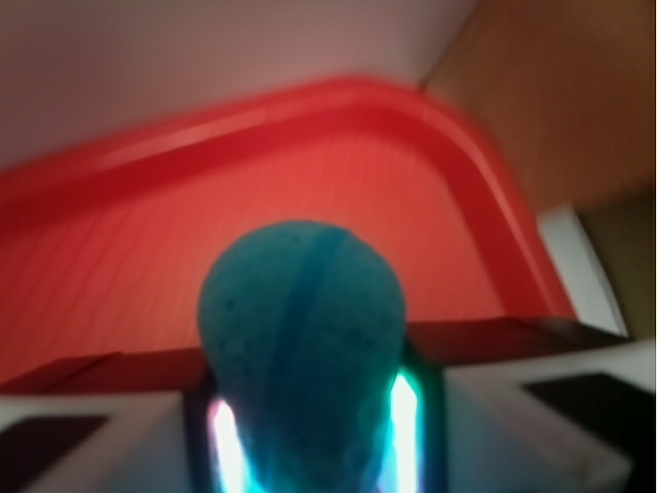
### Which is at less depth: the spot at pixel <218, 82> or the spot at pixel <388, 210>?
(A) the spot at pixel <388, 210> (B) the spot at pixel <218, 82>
B

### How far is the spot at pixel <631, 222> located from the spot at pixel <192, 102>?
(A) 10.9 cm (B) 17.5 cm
B

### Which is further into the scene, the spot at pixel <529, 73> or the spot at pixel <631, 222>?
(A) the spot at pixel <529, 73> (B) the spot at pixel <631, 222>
B

